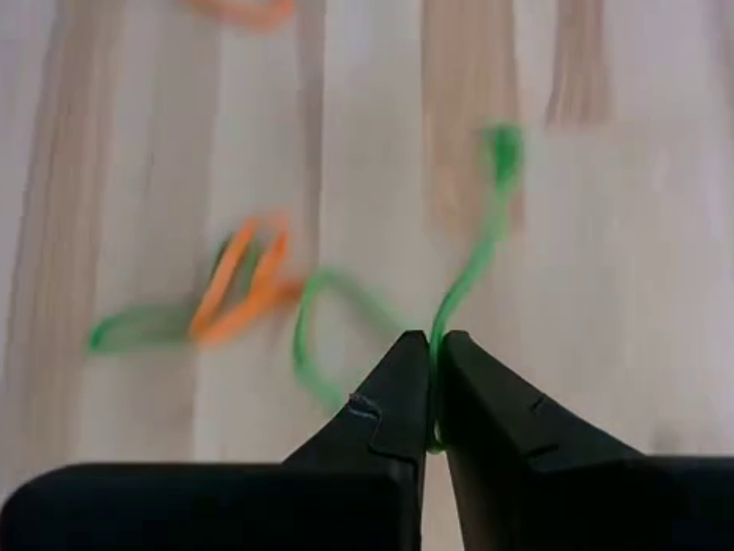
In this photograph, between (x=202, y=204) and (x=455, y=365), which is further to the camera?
(x=202, y=204)

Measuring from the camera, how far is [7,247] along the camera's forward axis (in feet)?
0.71

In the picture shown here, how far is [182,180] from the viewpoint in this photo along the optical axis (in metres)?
0.22

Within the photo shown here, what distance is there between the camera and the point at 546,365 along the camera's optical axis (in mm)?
201

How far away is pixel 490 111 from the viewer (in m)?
0.22

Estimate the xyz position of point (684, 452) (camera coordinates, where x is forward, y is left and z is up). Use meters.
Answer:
(0.193, -0.124, -0.069)

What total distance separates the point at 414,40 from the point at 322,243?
104 millimetres

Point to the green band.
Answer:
[452,300]

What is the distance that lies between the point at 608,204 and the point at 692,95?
6.8 centimetres

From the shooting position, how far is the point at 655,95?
0.22m

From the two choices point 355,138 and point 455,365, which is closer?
point 455,365

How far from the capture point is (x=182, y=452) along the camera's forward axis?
200mm

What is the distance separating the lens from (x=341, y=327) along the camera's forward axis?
20.7cm

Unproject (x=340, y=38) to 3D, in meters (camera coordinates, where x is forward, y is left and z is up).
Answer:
(0.233, 0.012, 0.107)

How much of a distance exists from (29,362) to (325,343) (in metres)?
0.12

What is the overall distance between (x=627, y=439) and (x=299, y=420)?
0.13 meters

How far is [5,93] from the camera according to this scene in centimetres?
23.1

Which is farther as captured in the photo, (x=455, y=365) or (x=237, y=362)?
(x=237, y=362)
